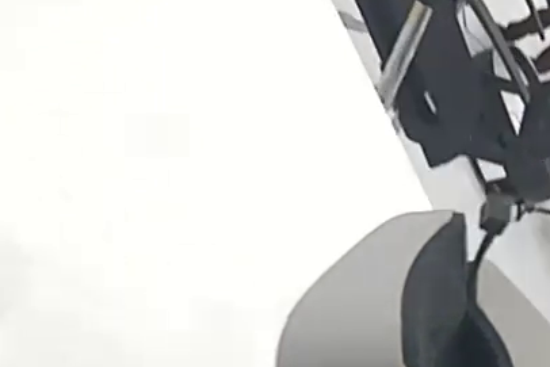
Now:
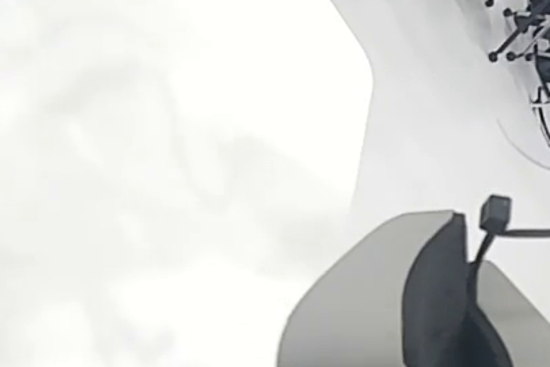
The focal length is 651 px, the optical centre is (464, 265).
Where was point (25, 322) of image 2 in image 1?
out of view
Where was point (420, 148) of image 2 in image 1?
out of view
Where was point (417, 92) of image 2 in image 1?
hidden
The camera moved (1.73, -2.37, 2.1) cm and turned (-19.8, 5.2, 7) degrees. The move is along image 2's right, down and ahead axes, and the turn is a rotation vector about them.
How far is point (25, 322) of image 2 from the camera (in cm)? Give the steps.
Same point in image 1: out of view, so can't triangulate
Depth ≈ 26.2 cm
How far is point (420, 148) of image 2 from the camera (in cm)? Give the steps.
Same point in image 1: out of view, so can't triangulate
Depth ≈ 276.7 cm
